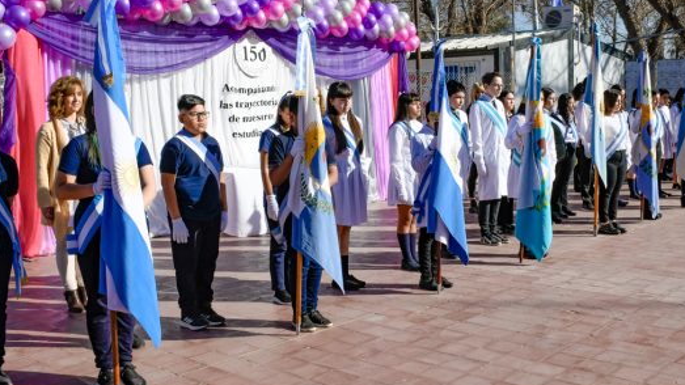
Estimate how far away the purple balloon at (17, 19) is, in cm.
800.0
